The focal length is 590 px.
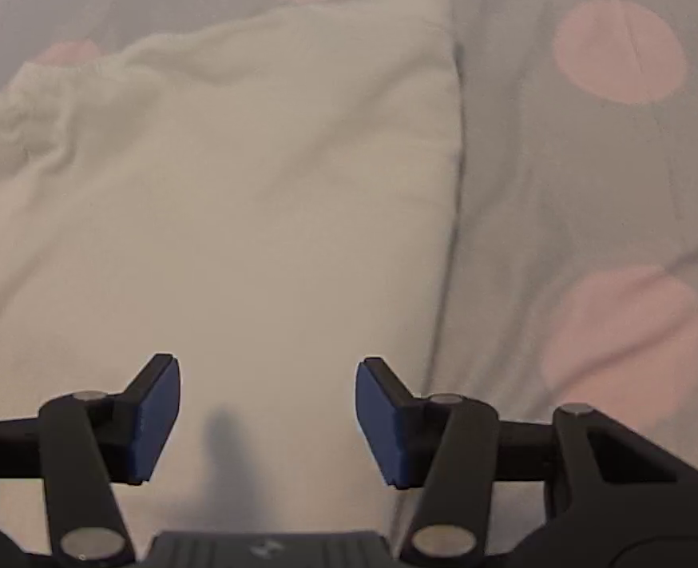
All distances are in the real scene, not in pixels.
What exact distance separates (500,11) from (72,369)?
10.67 inches

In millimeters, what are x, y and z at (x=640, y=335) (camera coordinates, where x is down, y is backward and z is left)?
(22, -217, -116)

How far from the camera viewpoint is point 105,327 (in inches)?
9.38

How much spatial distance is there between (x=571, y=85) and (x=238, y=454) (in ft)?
0.726

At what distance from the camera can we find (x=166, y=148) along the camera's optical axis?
27.3 centimetres

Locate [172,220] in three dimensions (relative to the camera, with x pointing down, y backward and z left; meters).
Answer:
(-0.028, -0.259, 0.079)

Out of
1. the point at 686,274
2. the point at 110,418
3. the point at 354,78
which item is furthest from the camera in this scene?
the point at 354,78

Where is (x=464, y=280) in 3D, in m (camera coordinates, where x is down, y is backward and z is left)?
(-0.001, -0.238, -0.046)

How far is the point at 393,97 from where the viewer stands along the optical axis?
24.8 centimetres

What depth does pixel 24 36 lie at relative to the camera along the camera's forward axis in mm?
360

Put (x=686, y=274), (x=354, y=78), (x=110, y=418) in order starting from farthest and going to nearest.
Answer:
(x=354, y=78), (x=686, y=274), (x=110, y=418)

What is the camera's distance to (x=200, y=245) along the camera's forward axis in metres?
0.253

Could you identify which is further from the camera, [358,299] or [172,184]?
[172,184]

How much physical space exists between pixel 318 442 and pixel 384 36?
0.568ft

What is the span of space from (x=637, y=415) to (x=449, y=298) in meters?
0.090

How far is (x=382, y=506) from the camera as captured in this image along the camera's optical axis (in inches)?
8.07

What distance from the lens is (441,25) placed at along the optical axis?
9.62 inches

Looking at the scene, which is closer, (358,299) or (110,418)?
(110,418)

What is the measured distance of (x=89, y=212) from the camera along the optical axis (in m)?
0.262

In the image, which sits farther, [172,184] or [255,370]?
[172,184]

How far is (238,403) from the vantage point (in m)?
0.226

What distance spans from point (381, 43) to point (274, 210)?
0.290 ft

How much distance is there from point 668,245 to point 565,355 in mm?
67
